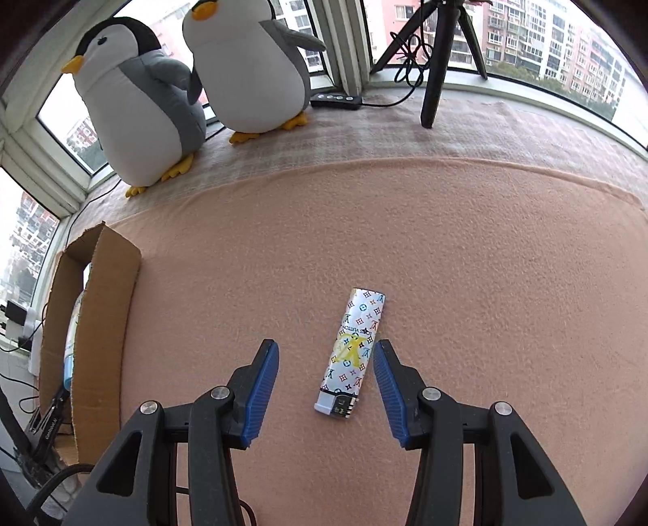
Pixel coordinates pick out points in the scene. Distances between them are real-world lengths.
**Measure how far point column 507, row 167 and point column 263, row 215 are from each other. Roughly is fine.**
25 cm

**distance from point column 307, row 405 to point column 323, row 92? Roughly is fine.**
37 cm

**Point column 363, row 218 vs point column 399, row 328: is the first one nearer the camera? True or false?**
false

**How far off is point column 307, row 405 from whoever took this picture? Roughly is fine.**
15 cm

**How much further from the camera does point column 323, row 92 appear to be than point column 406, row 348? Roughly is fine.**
13 cm

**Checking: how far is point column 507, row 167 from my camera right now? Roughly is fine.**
18 cm

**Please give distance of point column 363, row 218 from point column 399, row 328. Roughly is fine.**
9 cm

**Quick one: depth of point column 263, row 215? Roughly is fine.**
21 cm

